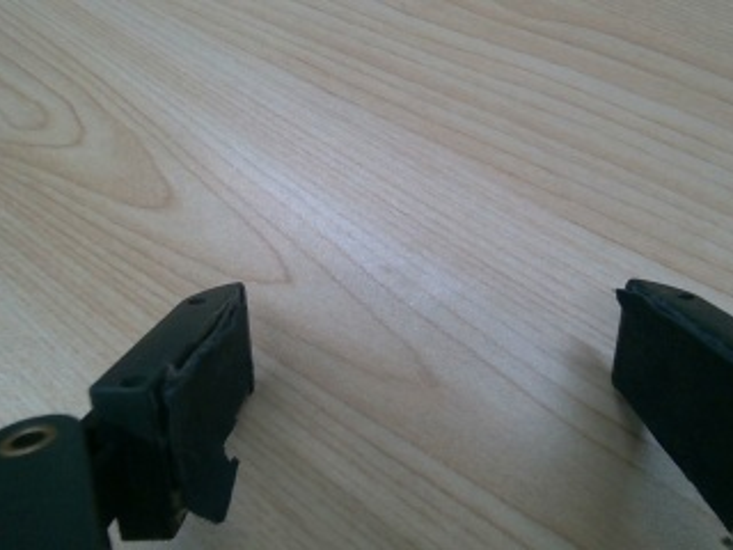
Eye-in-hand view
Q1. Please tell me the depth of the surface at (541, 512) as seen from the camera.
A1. 0.091 meters.

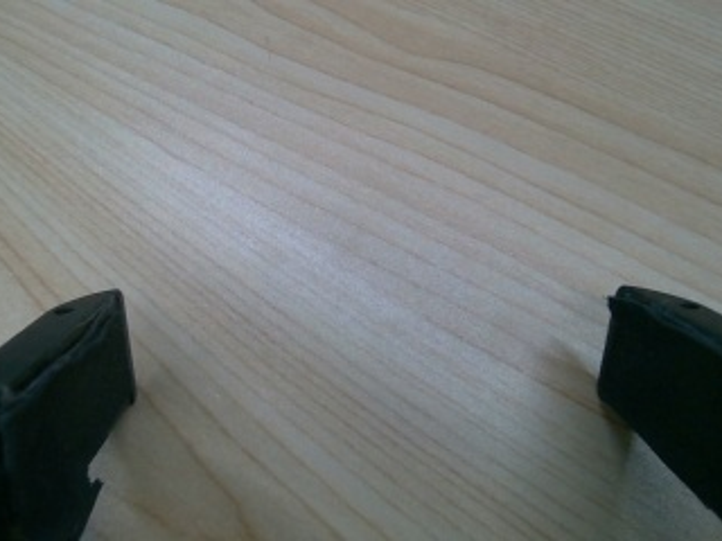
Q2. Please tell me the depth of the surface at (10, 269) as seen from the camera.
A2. 0.104 meters.

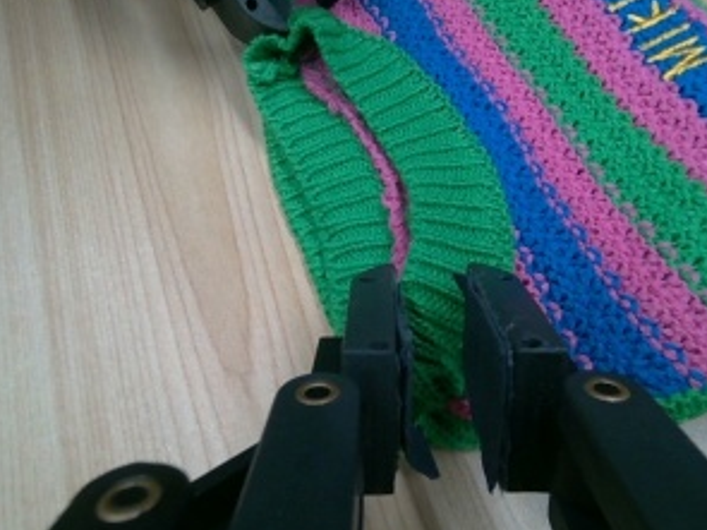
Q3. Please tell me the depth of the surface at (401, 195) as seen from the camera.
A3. 0.121 meters.

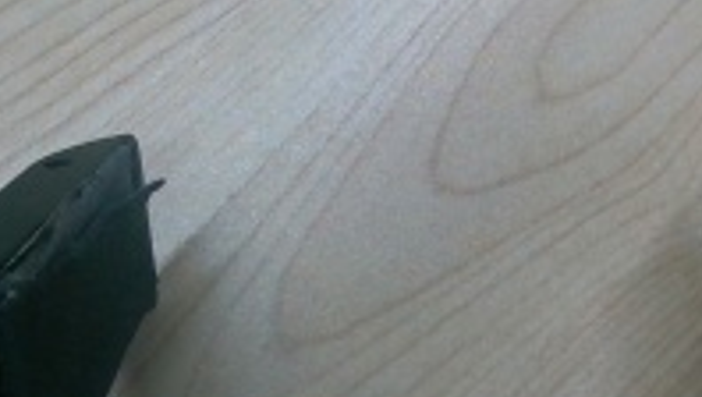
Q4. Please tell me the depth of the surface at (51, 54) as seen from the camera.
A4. 0.116 meters.

